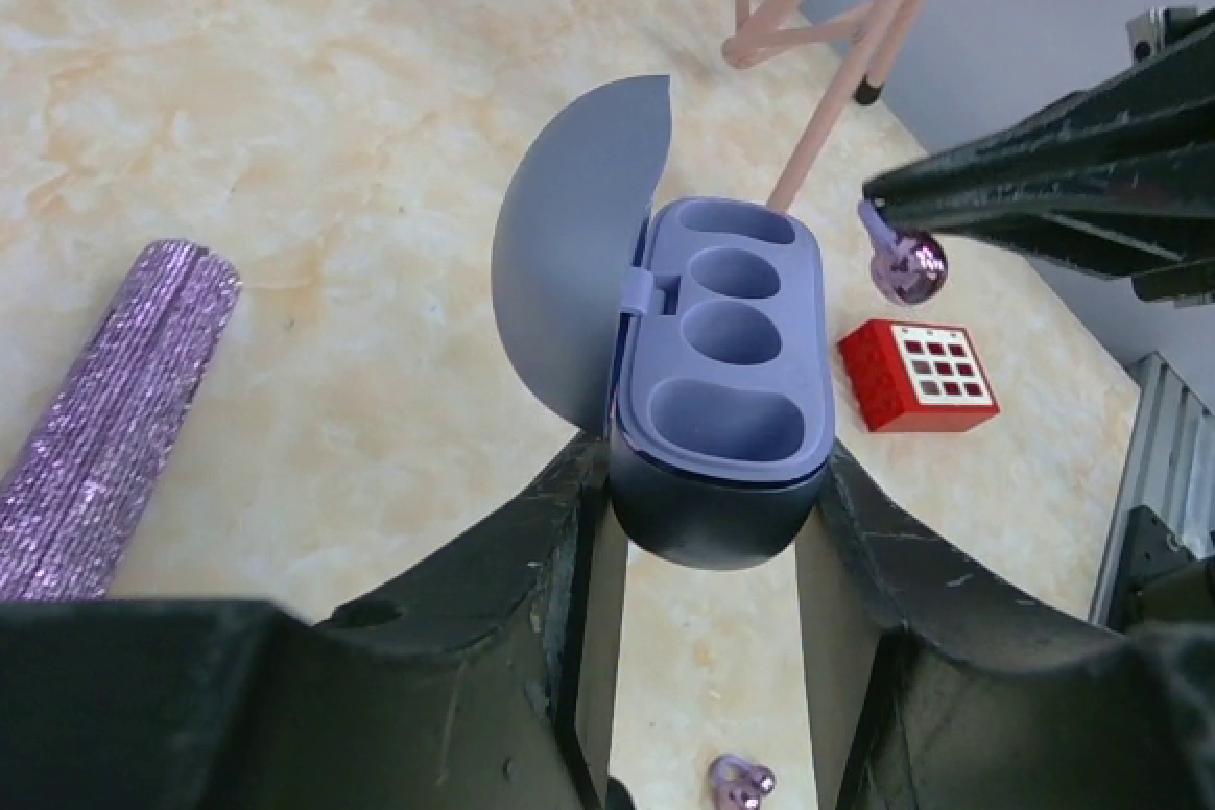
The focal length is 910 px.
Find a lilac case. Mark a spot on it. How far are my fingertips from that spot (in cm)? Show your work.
Where the fingertips would meet: at (707, 449), depth ≈ 14.9 cm
Lilac case: at (727, 351), depth ≈ 12.3 cm
Ahead = object depth - fingertip depth = 12.3 - 14.9 = -2.6 cm
Right of the fingertips ≈ 0.3 cm
Down from the fingertips ≈ -1.7 cm
Straight-line distance = √(ahead² + right² + down²) = √((-2.6)² + 0.3² + (-1.7)²) = 3.1 cm
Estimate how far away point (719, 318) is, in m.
0.121
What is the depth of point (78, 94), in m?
0.372
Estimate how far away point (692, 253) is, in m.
0.129
